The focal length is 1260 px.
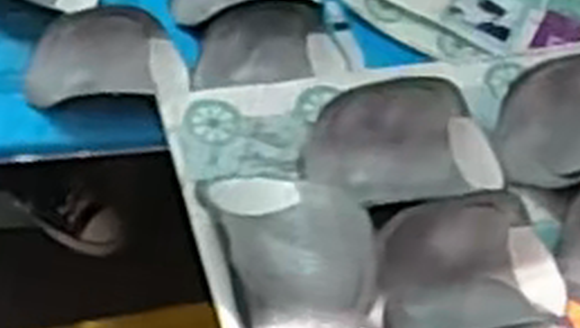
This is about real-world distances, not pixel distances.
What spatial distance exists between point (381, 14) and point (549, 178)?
0.371m

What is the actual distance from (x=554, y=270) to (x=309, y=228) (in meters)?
0.170

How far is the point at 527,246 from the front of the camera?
2.862ft

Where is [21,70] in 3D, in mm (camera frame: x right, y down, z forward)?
(-239, -83, 1102)

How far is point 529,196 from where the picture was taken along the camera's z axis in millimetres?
893

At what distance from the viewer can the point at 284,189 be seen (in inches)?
33.11

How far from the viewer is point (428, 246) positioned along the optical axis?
2.757 feet

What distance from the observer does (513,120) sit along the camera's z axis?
3.022 ft

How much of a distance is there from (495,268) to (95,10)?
0.459 meters

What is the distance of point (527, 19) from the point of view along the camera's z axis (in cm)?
123.3

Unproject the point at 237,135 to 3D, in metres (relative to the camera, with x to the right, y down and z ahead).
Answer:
(-0.037, -0.020, 0.885)

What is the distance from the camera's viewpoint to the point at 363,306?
0.799m

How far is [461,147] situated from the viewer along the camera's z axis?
2.998 ft

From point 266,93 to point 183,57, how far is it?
0.249 m

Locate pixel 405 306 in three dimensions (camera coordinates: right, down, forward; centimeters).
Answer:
(7.4, 9.2, 82.5)

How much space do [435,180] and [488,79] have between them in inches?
4.40

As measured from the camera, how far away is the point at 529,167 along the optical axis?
0.900 meters
